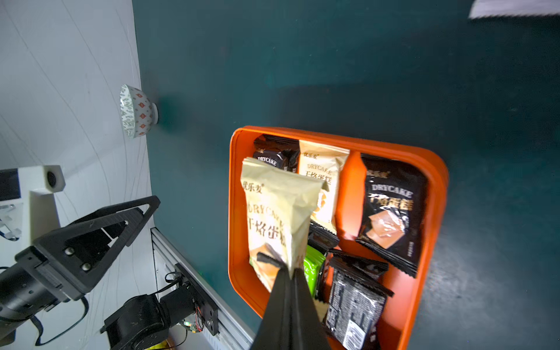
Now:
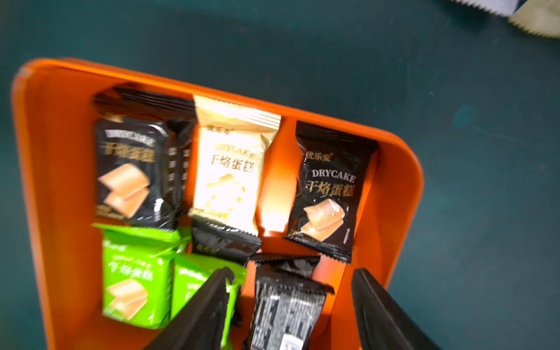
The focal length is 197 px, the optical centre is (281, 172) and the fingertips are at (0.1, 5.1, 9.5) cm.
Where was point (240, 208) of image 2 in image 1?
[323, 210]
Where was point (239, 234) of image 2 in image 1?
[323, 231]
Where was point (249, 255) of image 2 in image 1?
[329, 248]
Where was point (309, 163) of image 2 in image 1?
[369, 179]
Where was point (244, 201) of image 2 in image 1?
[325, 205]
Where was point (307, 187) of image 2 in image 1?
[368, 198]
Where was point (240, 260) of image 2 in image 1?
[322, 249]
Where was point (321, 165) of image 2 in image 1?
[380, 181]
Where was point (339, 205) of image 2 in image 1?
[398, 217]
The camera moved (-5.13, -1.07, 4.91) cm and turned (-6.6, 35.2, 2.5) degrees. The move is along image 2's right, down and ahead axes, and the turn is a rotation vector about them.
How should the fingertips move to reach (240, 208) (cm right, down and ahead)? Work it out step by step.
Match in image 1: (323, 210)
Lens distortion: small
Corrected for the turn = (323, 210) rotated by (6.6, -35.2, -2.5) degrees = (198, 189)
Parallax in x = 198 - 240 = -42 px
Pixels from centre = 198 - 281 = -83 px
Depth = (focal length × move right - pixels from centre × move ahead) / parallax = (197 × (-5.13) - (-83) × 4.91) / (-42) = (-1010.61 - (-407.53)) / (-42) = -603.08 / (-42) = 14.4 cm
Right of the camera ≈ -3.0 cm
Down from the camera ≈ 2.4 cm
Offset = (right, down, depth) - fingertips = (-3.0, 2.4, 14.4) - (0.1, 5.1, 9.5) = (-3.1, -2.7, 4.9) cm
Between the fingers? no
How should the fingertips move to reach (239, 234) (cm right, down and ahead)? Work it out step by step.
Match in image 1: (323, 231)
Lens distortion: small
Corrected for the turn = (323, 231) rotated by (6.6, -35.2, -2.5) degrees = (199, 210)
Parallax in x = 199 - 239 = -40 px
Pixels from centre = 199 - 281 = -82 px
Depth = (focal length × move right - pixels from centre × move ahead) / parallax = (197 × (-5.13) - (-82) × 4.91) / (-40) = (-1010.61 - (-402.62)) / (-40) = -607.99 / (-40) = 15.2 cm
Right of the camera ≈ -3.3 cm
Down from the camera ≈ 4.5 cm
Offset = (right, down, depth) - fingertips = (-3.3, 4.5, 15.2) - (0.1, 5.1, 9.5) = (-3.4, -0.6, 5.7) cm
Between the fingers? no
